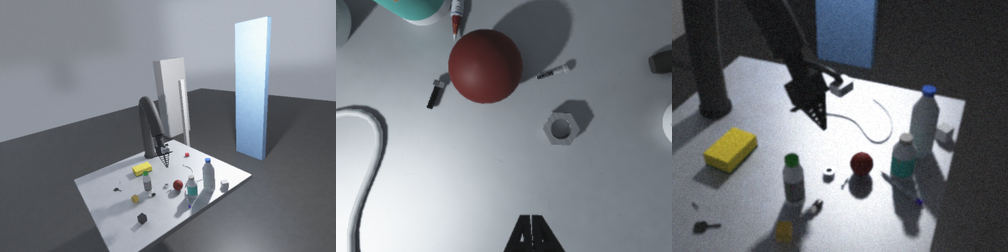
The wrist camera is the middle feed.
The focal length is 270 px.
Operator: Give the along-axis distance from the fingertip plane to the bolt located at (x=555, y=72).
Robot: 11.8 cm
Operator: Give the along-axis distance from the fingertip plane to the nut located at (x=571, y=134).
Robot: 8.8 cm
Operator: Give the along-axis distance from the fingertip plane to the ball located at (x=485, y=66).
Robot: 7.6 cm
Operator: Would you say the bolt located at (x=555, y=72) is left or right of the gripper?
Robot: right
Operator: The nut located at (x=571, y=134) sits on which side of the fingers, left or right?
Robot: right
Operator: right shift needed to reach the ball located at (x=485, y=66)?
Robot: no
